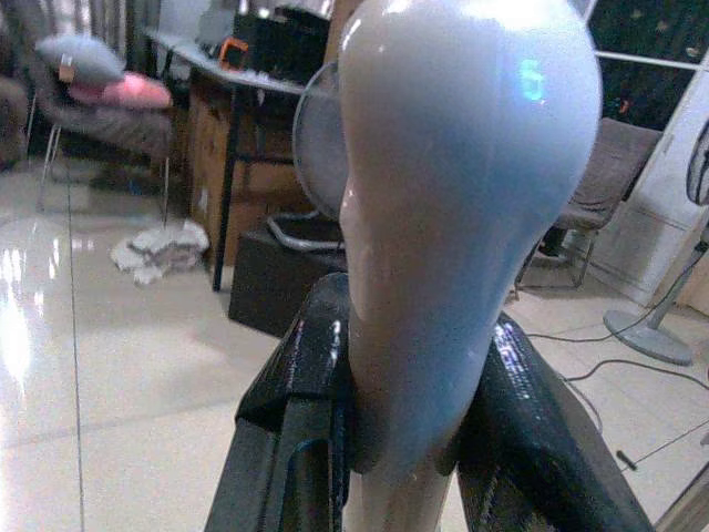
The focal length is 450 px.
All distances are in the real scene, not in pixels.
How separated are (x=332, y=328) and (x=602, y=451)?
1.59 inches

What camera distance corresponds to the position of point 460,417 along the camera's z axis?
6.5 cm

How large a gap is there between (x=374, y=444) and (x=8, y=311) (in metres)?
1.376

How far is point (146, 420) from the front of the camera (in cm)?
94.8

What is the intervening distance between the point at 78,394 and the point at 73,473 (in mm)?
196

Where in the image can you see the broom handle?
(442, 223)

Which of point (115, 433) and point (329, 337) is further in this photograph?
point (115, 433)

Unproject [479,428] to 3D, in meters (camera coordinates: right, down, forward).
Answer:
(0.018, 0.024, 0.066)

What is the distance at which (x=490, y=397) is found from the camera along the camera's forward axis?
0.212 feet

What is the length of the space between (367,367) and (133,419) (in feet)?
3.436

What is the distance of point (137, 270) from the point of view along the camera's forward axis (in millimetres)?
1397

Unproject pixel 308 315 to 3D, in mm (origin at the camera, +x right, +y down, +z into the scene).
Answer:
(-8, 8, 71)

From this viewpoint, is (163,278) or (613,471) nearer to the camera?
(613,471)

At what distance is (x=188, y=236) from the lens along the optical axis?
1.484 m

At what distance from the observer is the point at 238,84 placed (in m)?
1.127

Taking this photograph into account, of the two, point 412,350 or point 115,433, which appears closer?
point 412,350

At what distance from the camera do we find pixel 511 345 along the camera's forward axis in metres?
0.070

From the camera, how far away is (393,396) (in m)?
0.061
